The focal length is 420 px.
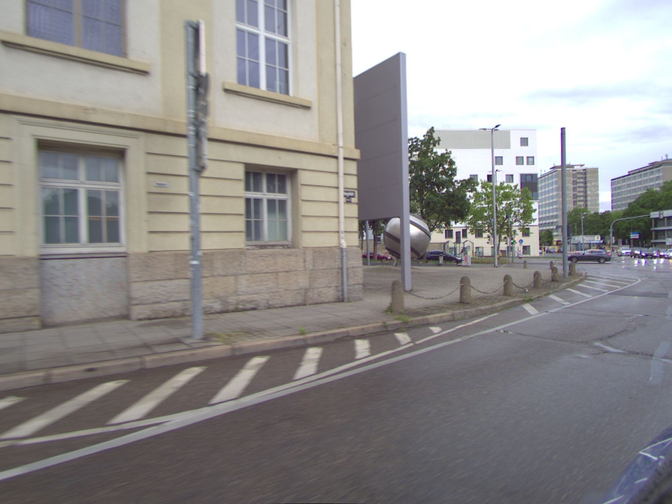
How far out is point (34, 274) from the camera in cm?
705

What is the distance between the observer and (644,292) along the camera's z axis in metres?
15.9

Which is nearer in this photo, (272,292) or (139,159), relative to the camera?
(139,159)

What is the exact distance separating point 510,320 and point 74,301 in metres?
9.07

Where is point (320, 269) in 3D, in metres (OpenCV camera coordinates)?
(-0.42, 0.42, 10.88)

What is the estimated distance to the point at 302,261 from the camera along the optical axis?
1051 centimetres

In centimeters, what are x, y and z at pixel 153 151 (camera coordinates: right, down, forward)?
(-374, -198, 837)

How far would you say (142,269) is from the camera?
8.16 meters

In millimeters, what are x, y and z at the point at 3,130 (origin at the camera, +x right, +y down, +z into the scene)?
(-5675, -1993, 6855)

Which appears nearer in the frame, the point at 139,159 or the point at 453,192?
the point at 139,159

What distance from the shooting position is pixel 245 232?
9655 millimetres

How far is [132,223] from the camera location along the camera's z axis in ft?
26.7

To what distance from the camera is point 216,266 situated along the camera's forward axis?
9129 mm

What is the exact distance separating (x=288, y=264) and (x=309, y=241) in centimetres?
88

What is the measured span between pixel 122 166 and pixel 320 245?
196 inches

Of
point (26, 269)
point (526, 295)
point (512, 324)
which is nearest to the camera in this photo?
point (26, 269)

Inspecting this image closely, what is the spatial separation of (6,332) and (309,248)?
6361 mm

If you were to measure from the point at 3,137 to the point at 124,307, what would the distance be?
3572 millimetres

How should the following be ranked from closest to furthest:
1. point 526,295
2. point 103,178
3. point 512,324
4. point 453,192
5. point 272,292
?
1. point 103,178
2. point 512,324
3. point 272,292
4. point 526,295
5. point 453,192

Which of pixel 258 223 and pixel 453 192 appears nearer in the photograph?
pixel 258 223

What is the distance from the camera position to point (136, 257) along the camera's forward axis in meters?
8.11

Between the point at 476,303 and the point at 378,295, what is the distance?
2.87 metres

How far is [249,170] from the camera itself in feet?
33.4
